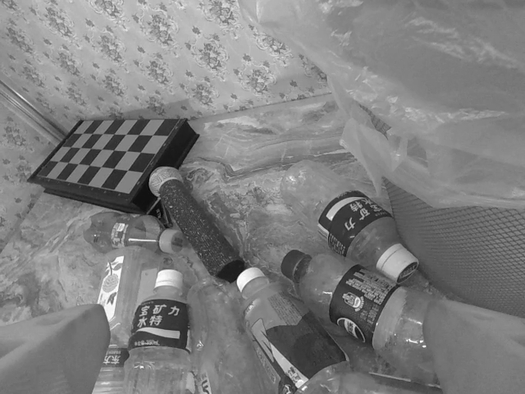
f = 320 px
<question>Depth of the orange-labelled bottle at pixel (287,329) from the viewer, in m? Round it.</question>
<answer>Around 0.26 meters.</answer>
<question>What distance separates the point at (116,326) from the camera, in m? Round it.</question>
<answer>Its depth is about 0.34 meters.</answer>
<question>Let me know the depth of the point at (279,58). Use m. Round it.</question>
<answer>It's about 0.50 meters away.</answer>
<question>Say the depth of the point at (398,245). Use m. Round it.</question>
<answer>Estimated at 0.28 meters.</answer>
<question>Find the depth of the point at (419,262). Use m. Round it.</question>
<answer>The point at (419,262) sits about 0.28 meters away.</answer>
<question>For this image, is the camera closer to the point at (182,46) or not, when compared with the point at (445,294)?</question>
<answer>No.</answer>
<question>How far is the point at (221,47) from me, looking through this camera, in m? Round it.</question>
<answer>0.51 meters, roughly.</answer>
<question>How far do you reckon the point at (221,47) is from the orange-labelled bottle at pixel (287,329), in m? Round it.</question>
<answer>0.43 meters</answer>
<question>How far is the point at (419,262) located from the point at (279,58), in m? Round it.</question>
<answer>That's roughly 0.37 meters.</answer>
